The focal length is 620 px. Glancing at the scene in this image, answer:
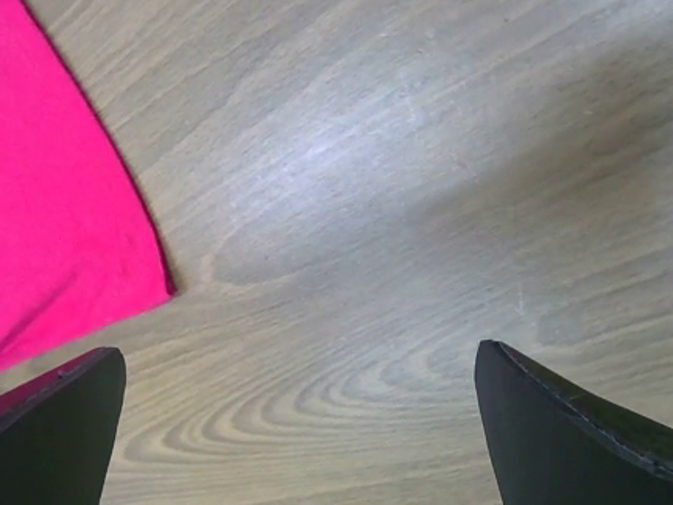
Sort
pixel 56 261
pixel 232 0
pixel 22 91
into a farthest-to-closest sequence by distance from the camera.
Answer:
pixel 56 261
pixel 22 91
pixel 232 0

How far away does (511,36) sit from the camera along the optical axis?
0.188 meters

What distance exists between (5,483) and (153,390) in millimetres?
223

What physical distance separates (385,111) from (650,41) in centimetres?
8.1

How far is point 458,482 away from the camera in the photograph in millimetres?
244

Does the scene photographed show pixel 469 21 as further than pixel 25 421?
Yes

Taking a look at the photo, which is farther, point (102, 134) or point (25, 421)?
point (102, 134)

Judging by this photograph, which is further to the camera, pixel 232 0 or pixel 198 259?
pixel 198 259

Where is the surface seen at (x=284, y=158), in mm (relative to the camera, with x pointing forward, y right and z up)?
(234, -20, 35)

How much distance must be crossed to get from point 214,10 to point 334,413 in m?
0.167

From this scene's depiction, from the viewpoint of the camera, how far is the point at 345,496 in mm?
272

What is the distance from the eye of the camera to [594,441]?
8.5cm

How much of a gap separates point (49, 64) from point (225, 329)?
5.50 inches

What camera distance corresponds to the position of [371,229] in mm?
227

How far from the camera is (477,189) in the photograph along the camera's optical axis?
0.206 m

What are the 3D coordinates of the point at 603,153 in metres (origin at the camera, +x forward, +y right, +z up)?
(0.187, 0.080, 0.029)

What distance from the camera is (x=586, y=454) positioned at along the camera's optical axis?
0.088 meters

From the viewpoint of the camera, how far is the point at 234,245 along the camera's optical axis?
0.257m

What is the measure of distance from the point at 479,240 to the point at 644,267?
0.051 m

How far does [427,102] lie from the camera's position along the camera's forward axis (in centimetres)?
20.5

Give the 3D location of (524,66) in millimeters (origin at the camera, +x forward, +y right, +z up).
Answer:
(189, 57, 56)

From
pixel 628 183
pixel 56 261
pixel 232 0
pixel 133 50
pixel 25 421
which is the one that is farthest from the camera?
pixel 56 261

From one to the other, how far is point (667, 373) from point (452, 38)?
12.7cm
